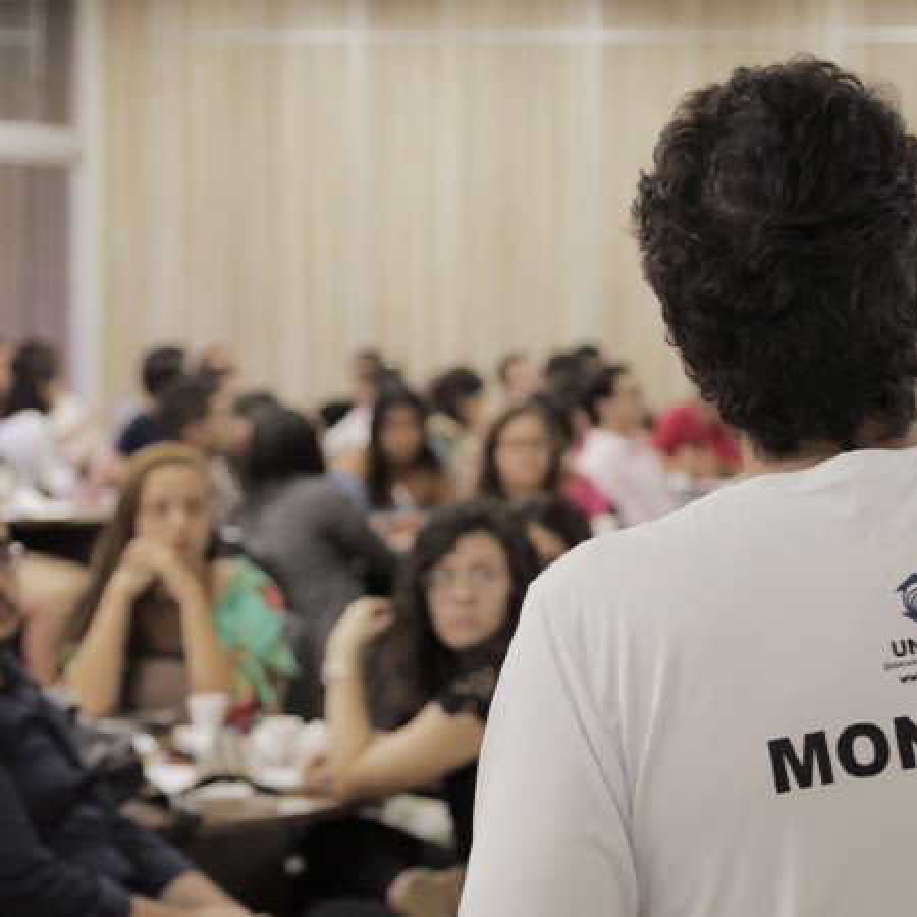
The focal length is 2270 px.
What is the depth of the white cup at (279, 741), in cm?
514.1
